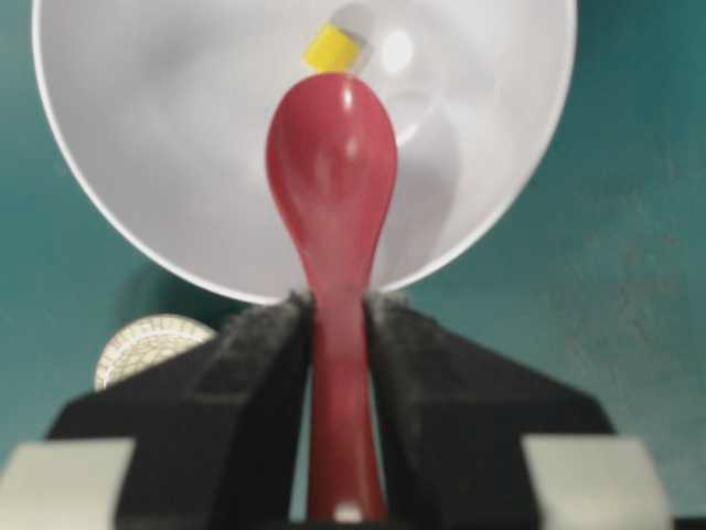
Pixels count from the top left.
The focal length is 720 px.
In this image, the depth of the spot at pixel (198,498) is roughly 0.073 meters.
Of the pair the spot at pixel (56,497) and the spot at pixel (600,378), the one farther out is the spot at pixel (600,378).
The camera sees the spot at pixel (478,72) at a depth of 0.219 meters.
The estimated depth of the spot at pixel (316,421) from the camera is 0.131 meters.
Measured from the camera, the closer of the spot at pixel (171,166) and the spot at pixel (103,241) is the spot at pixel (171,166).
